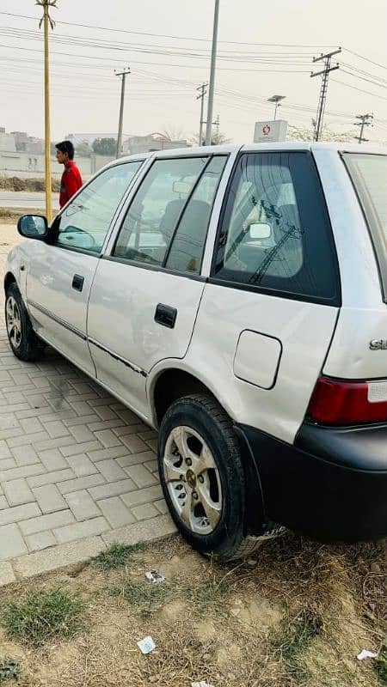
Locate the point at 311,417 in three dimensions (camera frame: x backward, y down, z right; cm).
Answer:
(-172, 25, 40)

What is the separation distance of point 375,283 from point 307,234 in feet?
1.06

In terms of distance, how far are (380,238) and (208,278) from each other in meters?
0.74

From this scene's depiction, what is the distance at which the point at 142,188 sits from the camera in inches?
117

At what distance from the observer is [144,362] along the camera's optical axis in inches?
103

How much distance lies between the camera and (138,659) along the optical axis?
1.86m

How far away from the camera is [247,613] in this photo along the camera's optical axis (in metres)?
2.08

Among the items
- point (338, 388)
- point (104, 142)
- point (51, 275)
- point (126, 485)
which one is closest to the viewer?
point (338, 388)

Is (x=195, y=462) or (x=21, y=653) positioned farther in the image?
(x=195, y=462)

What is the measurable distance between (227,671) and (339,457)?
894mm

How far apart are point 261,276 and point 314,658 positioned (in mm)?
1433

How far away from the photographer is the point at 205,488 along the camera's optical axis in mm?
2250

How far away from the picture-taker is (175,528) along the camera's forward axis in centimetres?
258

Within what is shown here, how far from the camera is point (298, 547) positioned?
8.10 feet

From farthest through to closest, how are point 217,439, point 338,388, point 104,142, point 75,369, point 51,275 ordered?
point 104,142, point 75,369, point 51,275, point 217,439, point 338,388

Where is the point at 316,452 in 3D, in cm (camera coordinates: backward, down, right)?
(-169, 36, 41)

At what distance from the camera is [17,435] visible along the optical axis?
3.42 metres

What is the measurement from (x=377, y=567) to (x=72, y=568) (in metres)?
1.40

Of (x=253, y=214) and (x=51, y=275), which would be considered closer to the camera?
(x=253, y=214)

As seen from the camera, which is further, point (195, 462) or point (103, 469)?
point (103, 469)

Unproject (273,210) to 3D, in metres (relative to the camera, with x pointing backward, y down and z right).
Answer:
(-2.04, -0.53, 0.32)

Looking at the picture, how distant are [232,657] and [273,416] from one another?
0.91 metres

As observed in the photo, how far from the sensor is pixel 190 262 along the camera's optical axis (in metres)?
2.39
